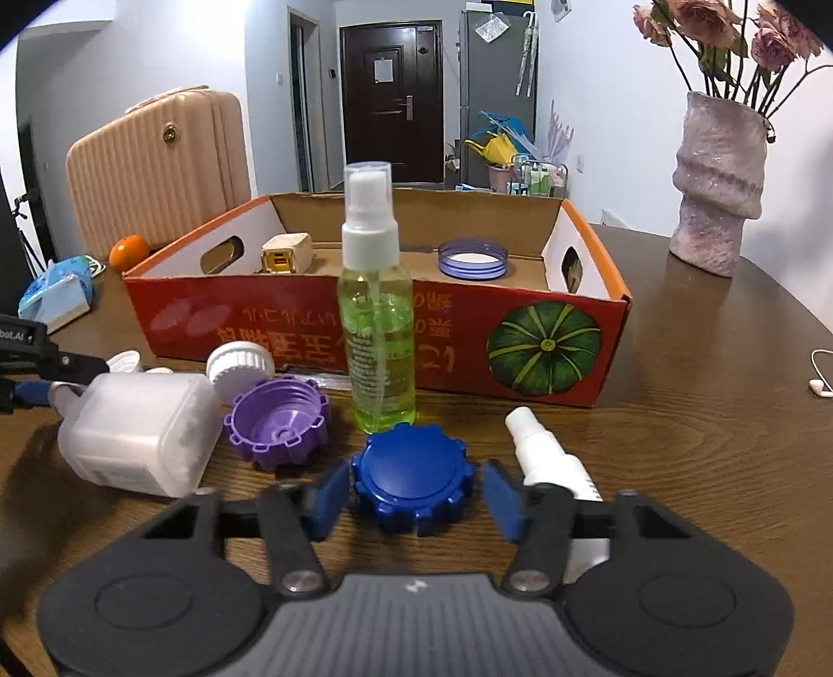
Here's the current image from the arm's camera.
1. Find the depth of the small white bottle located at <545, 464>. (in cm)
15.3 cm
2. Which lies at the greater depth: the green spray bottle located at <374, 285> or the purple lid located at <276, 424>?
The purple lid
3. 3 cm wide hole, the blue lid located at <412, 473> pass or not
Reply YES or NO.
NO
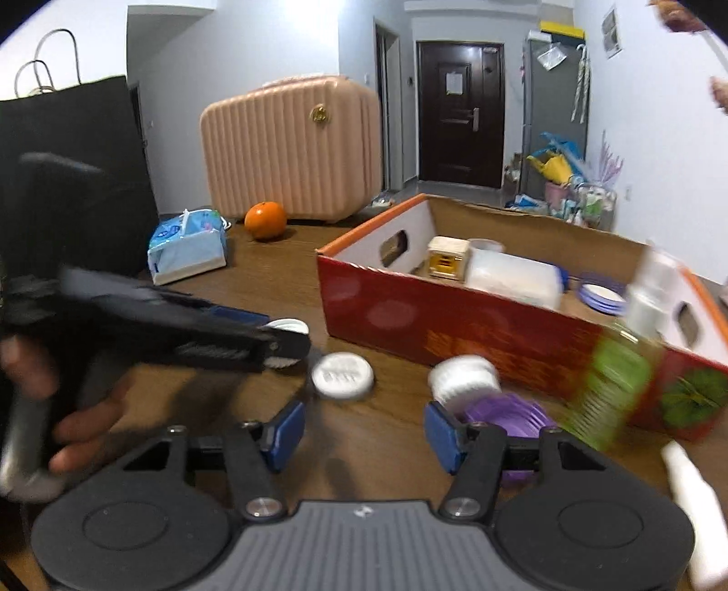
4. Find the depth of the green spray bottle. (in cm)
12.6 cm
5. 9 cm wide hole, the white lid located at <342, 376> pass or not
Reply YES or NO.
YES
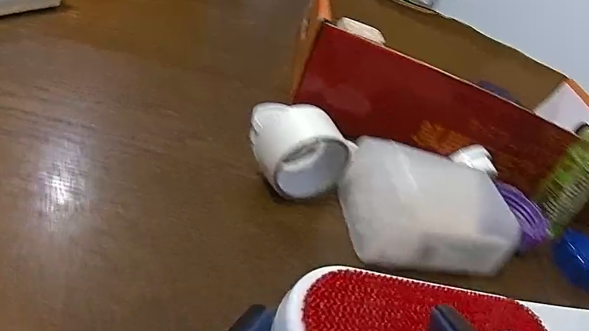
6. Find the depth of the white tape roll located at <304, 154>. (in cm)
25.1 cm
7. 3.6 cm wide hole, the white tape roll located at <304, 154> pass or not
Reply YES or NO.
NO
